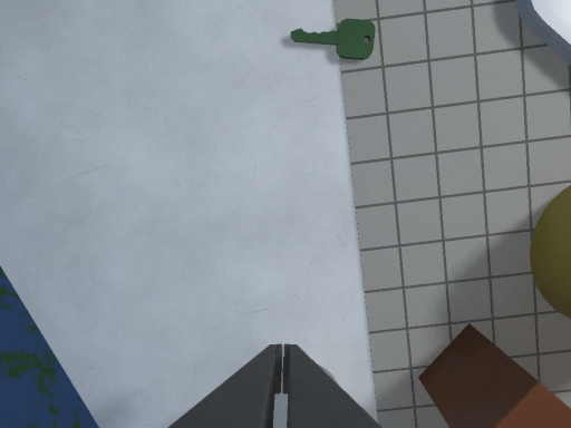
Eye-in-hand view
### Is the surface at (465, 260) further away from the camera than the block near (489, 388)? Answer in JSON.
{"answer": true}

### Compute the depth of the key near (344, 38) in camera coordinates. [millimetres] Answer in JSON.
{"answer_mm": 199}

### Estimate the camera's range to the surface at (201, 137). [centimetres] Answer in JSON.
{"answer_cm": 21.1}

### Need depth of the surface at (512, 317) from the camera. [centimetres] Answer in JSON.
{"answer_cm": 21.9}

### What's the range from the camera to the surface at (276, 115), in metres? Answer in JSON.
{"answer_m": 0.209}

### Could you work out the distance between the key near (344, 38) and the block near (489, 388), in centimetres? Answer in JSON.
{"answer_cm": 19.6}

